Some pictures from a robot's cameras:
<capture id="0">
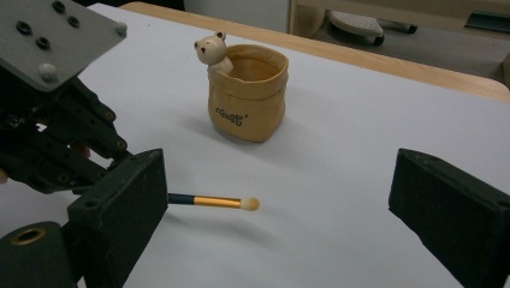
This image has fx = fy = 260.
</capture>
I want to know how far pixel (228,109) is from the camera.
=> 25.2 cm.
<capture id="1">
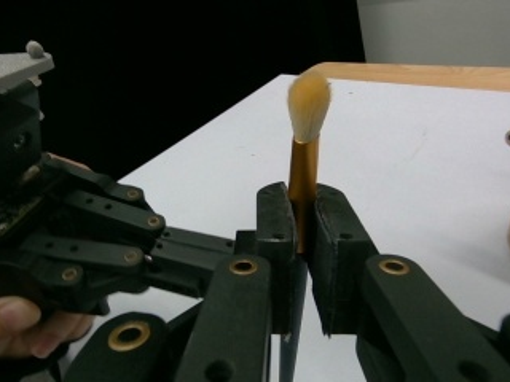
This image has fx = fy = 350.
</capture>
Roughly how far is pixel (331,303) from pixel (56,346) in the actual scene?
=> 17.0 cm.
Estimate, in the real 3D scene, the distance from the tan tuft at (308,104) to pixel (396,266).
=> 4.2 cm.
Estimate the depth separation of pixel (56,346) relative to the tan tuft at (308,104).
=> 10.1 cm.
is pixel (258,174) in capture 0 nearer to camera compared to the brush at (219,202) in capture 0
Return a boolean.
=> False
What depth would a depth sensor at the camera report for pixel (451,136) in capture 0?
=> 27.9 cm.
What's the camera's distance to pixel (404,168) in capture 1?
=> 32.9 cm.
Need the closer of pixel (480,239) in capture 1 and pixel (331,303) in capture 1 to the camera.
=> Pixel (331,303) in capture 1.
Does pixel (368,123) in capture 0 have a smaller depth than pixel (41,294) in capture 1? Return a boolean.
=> False
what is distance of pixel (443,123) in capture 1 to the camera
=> 35.9 cm.
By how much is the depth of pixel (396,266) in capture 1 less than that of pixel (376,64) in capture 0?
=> 35.0 cm.
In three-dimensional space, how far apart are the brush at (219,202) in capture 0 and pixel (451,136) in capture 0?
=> 25.8 cm.
